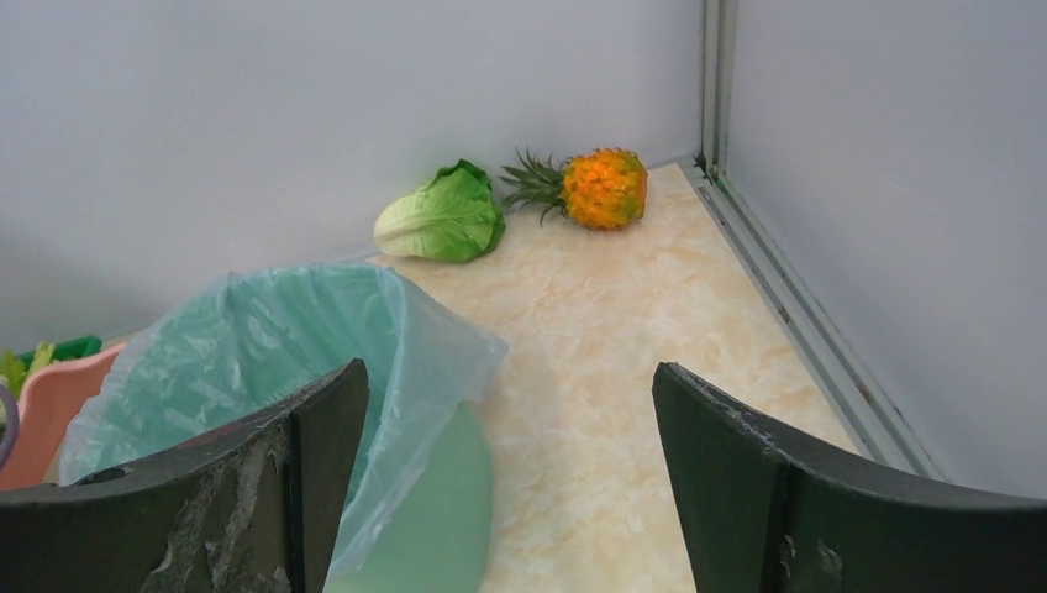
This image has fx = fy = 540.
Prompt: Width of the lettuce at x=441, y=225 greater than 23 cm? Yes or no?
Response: no

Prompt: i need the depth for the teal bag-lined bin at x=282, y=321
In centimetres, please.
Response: around 42.1 cm

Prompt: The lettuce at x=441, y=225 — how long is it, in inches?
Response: around 6.6 in

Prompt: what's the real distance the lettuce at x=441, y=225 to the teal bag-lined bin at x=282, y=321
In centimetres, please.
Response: around 31.4 cm

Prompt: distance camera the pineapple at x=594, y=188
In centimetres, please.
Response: around 64.9 cm

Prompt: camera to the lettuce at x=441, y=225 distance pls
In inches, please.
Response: around 27.6 in

